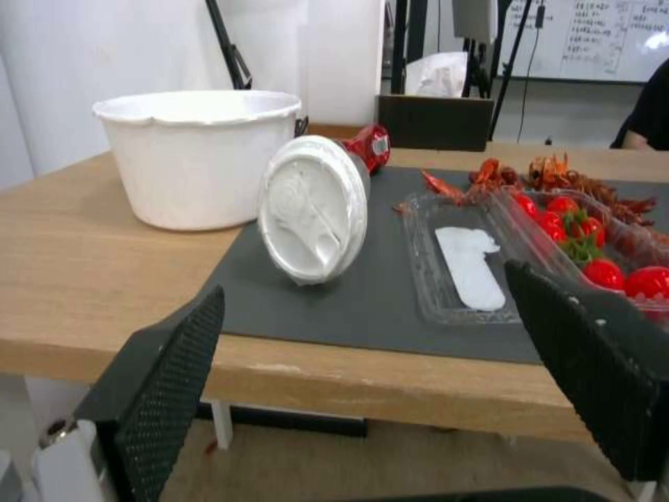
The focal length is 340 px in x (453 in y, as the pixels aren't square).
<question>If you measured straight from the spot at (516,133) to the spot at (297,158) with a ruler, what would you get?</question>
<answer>279.8 centimetres</answer>
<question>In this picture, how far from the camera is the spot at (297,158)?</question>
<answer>24.8 centimetres</answer>
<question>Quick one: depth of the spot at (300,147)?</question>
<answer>25.2 centimetres</answer>
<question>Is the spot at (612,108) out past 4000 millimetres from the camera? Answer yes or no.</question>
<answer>no</answer>
